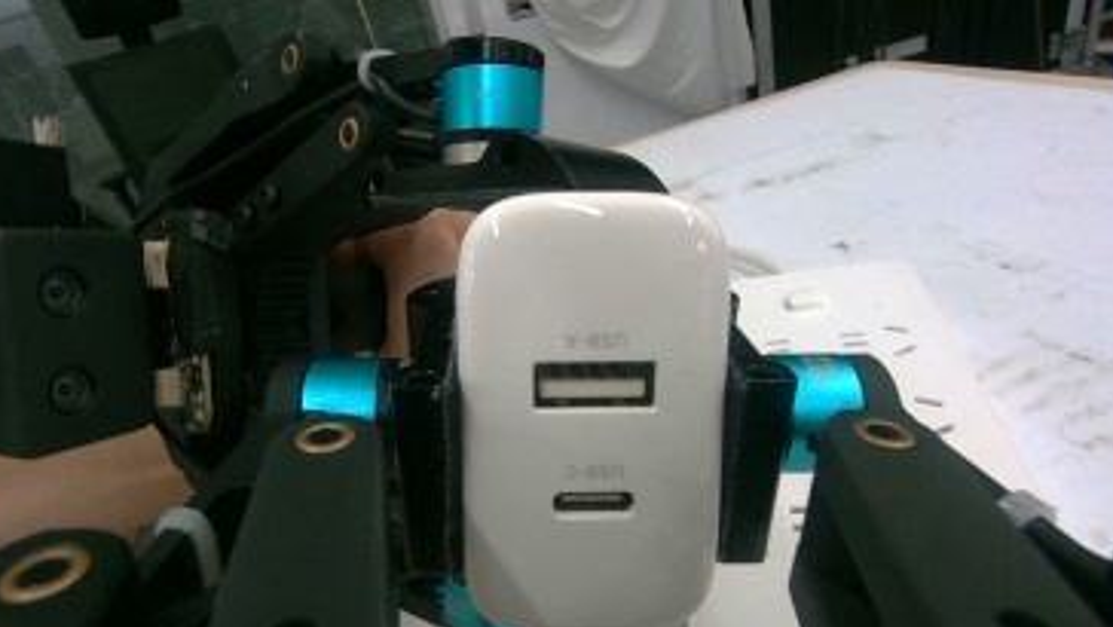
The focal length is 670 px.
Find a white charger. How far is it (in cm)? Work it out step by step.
Position in the image: (591, 282)
Edges: (463, 412), (720, 412)
Size in pixels = 720 - 463 = 257 px
True size ≈ 3.4 cm
Depth = focal length · true size / size in pixels = 670 · 3.4 / 257 = 8.9 cm
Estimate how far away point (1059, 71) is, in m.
2.319
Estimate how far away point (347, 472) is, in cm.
6.9
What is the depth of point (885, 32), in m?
1.211
